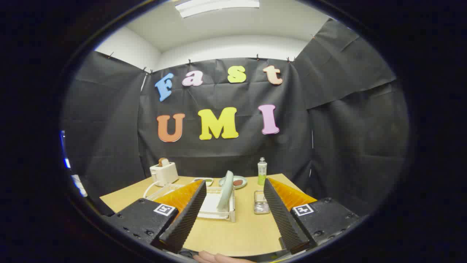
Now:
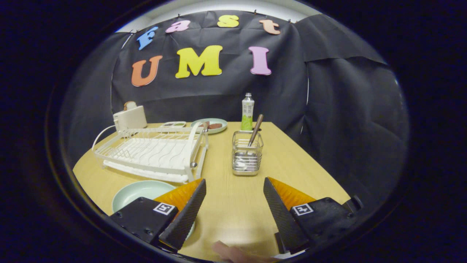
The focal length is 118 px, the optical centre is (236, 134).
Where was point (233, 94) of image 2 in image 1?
[249, 154]
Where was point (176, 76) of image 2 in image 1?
[200, 137]
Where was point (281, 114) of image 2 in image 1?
[290, 164]
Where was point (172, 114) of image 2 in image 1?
[199, 170]
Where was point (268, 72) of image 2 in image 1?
[277, 130]
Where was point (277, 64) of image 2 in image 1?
[283, 119]
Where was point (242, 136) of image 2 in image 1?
[260, 192]
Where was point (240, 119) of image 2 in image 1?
[256, 176]
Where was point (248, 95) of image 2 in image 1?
[262, 159]
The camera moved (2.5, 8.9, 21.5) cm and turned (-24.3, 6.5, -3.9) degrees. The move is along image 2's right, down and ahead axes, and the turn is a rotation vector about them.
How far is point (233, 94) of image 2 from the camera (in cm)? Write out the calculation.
Same point in image 1: (249, 154)
Lens distortion: too large to triangulate
Depth ≈ 80.1 cm
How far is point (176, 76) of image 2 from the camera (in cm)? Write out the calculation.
Same point in image 1: (200, 137)
Lens distortion: too large to triangulate
Depth ≈ 69.5 cm
